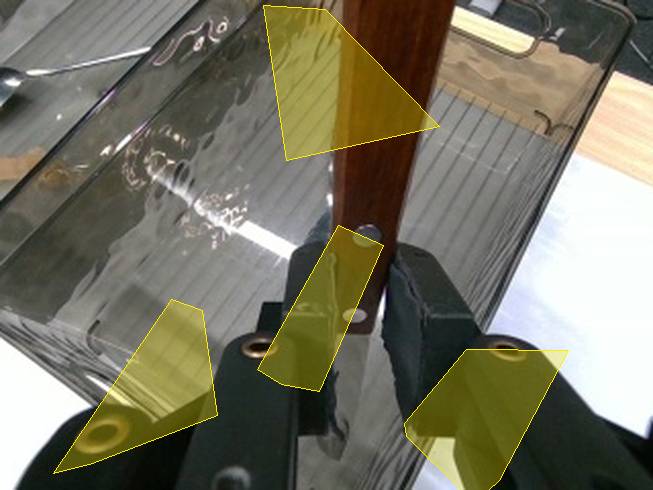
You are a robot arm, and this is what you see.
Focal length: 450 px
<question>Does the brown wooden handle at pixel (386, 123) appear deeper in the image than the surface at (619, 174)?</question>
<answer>no</answer>
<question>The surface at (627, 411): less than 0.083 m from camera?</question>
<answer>no</answer>
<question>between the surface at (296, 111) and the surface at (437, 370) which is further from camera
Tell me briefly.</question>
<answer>The surface at (296, 111), by depth.</answer>
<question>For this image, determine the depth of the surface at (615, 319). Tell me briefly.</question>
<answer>0.222 m.</answer>
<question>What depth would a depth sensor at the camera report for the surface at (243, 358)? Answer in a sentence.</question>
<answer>The surface at (243, 358) sits about 0.067 m away.</answer>
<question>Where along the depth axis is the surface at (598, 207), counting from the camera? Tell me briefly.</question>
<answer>Looks like 0.245 m.</answer>
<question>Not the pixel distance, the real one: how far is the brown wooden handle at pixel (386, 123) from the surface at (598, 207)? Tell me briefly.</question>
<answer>Somewhere around 0.221 m.</answer>
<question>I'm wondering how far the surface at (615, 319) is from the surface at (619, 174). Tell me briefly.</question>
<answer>Best guess: 0.085 m.</answer>
